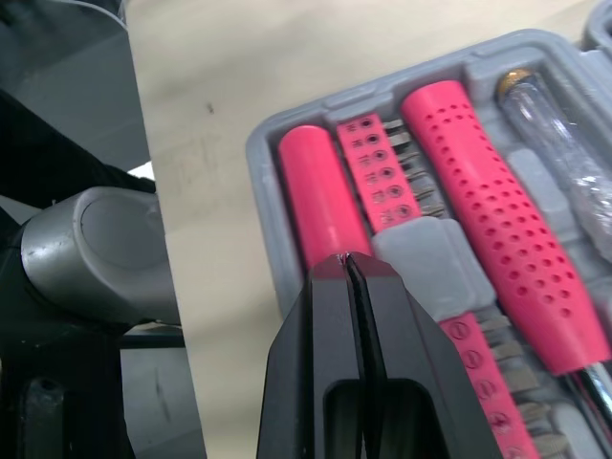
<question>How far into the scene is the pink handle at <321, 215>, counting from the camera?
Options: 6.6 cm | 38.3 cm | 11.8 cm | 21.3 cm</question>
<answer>11.8 cm</answer>
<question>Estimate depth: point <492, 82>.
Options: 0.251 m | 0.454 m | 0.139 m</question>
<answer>0.139 m</answer>
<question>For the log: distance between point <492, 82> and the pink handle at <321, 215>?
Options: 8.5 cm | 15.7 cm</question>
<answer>8.5 cm</answer>
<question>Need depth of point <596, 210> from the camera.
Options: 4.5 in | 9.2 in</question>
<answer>4.5 in</answer>
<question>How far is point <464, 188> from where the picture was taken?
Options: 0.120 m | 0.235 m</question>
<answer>0.120 m</answer>
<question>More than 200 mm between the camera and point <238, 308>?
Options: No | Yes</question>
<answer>No</answer>
